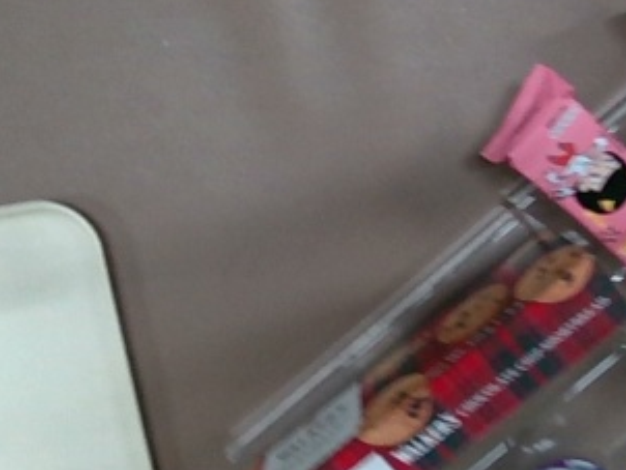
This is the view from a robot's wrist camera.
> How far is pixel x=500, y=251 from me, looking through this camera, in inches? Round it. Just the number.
19
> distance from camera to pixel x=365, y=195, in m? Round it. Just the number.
0.50
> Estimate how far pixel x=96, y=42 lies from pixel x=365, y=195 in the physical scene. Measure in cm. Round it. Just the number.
18
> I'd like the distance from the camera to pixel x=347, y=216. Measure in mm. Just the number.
500
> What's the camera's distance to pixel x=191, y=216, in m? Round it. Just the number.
0.51
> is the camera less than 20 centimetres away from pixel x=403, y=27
No.
